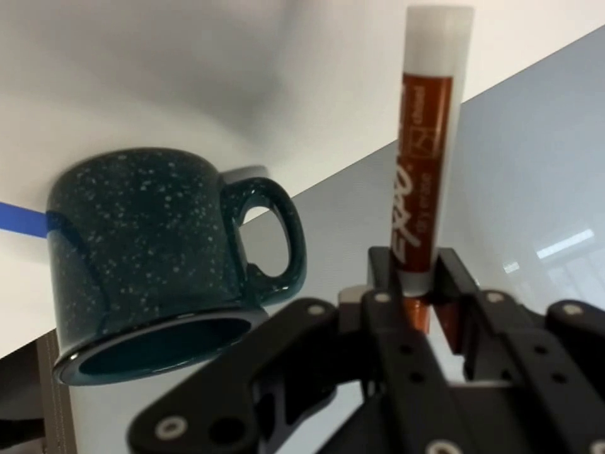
Between the spot at (278, 393) and the spot at (16, 397), how much farther out is the latter? (in centimetres) Round it. -> 177
camera to the spot at (239, 125) distance pls
(in centimetres) Round it. -> 24
From this vantage point, how far off is the spot at (119, 133)? (in centimetres) Round it. -> 22
Measure how far the spot at (278, 393) and the spot at (231, 337) are from each other. (in centimetres) Round it. -> 17
how far away is the spot at (353, 296) from the camera in this shot
(in centimetres) Round it. -> 14
